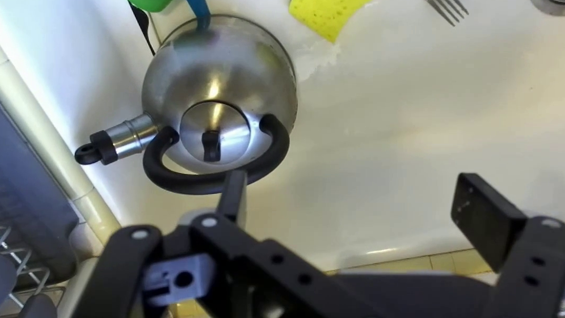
Prompt: Is the spot at pixel (148, 285) more remote from the camera than the spot at pixel (378, 249)?
Response: no

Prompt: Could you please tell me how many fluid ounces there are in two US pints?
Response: There are 32 US fluid ounces in two US pints.

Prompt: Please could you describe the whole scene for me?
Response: A shiny metal kettle with a black handle sits in a white sink, with a yellow sponge and a fork near the top of the view. A black gripper reaches in from the bottom, and part of a wire rack shows at the lower left.

Prompt: Determine whether the sink at pixel (409, 116) or the spot at pixel (445, 315) is closer to the camera. Answer in a sentence.
Response: Of the sink at pixel (409, 116) and the spot at pixel (445, 315), the camera is closer to the spot at pixel (445, 315).

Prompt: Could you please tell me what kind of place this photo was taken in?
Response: It was taken at a white sink with a pale yellow tiled edge, most likely in a kitchen.

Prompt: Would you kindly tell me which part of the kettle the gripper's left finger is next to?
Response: The gripper's left finger is next to the kettle's curved black handle.

Prompt: What's the range from the camera to the spot at pixel (222, 243) in cm? Answer in a sentence.
Response: Relative to the camera, the spot at pixel (222, 243) sits at a depth of 10.6 centimetres.

